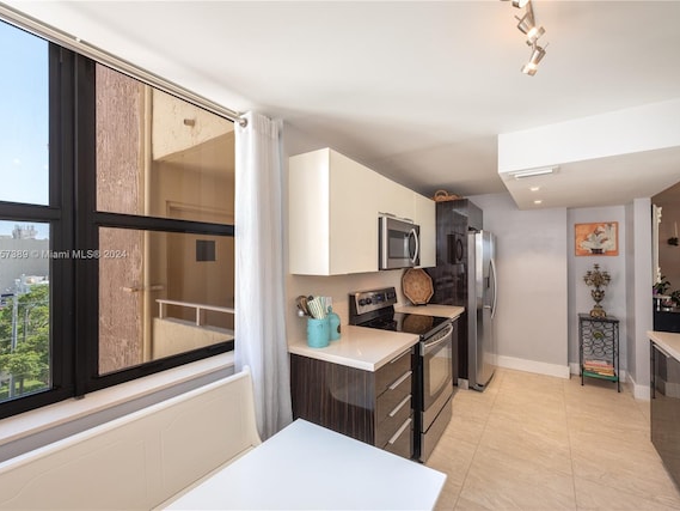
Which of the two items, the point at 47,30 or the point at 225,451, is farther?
the point at 225,451

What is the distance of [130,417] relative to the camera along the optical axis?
3.87ft

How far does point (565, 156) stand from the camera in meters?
1.93

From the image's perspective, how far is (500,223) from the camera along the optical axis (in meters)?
4.06

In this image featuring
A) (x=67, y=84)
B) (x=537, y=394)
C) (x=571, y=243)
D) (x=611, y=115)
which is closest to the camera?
(x=67, y=84)

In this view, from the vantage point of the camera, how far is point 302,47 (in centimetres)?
130

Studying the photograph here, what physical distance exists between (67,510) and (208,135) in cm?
186

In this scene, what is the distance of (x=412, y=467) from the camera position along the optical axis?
1070 millimetres

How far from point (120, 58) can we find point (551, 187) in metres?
2.99

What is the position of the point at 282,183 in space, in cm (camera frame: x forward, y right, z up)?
(192, -34, 44)

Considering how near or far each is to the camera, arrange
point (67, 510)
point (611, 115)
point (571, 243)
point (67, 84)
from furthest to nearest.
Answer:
point (571, 243)
point (611, 115)
point (67, 84)
point (67, 510)

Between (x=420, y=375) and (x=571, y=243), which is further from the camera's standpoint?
(x=571, y=243)

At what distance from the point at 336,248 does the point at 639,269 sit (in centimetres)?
333

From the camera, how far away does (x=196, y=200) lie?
193 centimetres

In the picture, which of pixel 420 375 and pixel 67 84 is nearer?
pixel 67 84

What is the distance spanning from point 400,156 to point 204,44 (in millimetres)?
1740

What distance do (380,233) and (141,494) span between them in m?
1.90

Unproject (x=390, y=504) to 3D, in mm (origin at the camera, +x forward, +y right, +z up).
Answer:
(915, 152, -740)

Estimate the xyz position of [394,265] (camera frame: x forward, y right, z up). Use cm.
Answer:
(252, 46, -8)

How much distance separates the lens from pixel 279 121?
190 centimetres

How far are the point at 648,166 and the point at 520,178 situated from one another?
2.51 ft

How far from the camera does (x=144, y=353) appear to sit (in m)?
1.68

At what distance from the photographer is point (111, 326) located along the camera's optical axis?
1.54 metres
